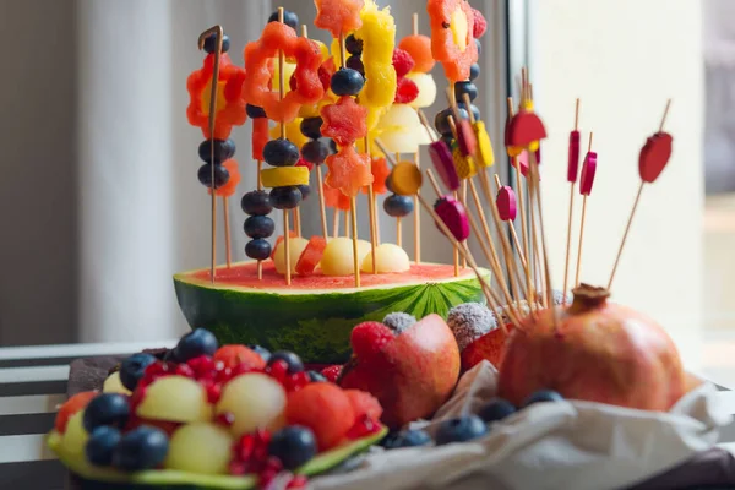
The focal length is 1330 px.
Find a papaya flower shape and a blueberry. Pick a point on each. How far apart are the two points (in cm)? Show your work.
Papaya flower shape: at (223, 97), depth ≈ 79.4 cm
Blueberry: at (141, 450), depth ≈ 52.5 cm
Difference across the image ≈ 16.9 cm
Depth difference = 79.4 - 52.5 = 26.9 cm
Distance = √(difference across the image² + depth difference²) = √(16.9² + 26.9²) = 31.8 cm
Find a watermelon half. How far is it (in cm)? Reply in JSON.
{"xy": [314, 305], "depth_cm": 72.8}
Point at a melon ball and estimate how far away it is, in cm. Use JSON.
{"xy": [175, 401], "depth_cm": 54.3}
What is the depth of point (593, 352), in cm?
57.9
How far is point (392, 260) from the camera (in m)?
0.795
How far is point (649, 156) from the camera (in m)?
0.613
